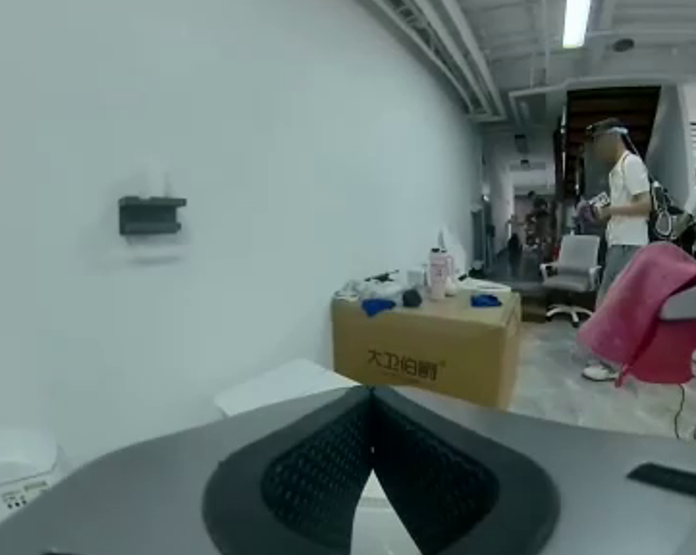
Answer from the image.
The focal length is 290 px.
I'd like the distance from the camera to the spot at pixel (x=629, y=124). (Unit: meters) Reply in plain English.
2.56 m or so.
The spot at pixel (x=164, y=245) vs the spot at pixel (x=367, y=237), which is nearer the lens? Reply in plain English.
Looks like the spot at pixel (x=164, y=245).
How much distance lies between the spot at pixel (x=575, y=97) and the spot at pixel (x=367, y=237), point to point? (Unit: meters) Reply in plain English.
Roughly 3.68 m in a straight line.
